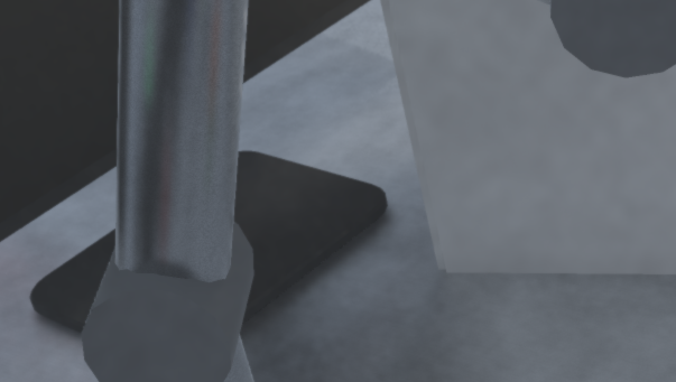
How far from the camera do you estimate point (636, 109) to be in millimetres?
851

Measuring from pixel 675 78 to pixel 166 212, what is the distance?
0.31 meters

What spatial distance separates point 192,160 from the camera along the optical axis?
0.68 meters

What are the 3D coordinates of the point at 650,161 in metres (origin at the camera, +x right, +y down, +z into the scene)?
(0.180, -0.017, 0.867)

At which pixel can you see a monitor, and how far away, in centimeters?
[27, 115], 89.6 centimeters

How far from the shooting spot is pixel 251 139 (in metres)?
1.18

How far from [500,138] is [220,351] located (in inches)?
9.93

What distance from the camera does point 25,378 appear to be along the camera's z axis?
0.96 m

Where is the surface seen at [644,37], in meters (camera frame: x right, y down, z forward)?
(0.139, -0.070, 0.683)

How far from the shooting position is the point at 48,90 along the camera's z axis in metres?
0.90

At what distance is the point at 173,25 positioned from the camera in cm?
64.6

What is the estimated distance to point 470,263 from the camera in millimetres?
947

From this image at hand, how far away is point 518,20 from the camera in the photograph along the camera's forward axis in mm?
844

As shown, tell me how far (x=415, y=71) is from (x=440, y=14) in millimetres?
42
